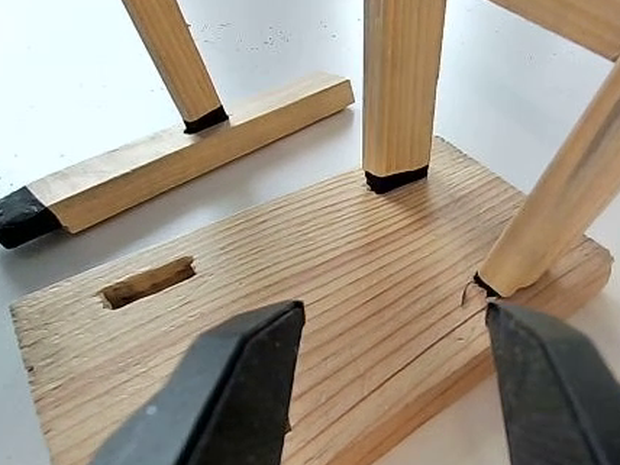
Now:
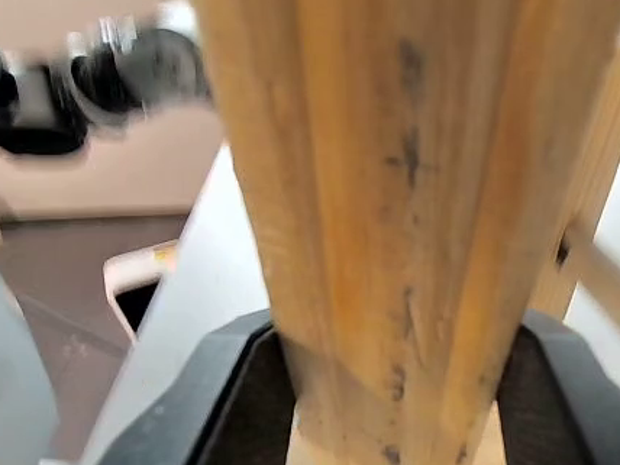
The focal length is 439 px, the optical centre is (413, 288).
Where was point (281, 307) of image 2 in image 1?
moved
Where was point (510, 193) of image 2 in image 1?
moved
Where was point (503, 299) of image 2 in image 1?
moved
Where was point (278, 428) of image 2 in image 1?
on the gripper
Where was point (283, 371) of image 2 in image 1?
on the gripper
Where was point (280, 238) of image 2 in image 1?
moved
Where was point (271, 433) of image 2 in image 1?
on the gripper
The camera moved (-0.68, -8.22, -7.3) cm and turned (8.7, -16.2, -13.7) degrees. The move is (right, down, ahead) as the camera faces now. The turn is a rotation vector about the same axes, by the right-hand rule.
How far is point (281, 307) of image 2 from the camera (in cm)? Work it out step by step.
Same point in image 1: it moved, so can't triangulate
Depth by eye ≈ 7.3 cm
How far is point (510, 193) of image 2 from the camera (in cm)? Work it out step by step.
Same point in image 1: it moved, so can't triangulate
Depth by eye ≈ 5.7 cm
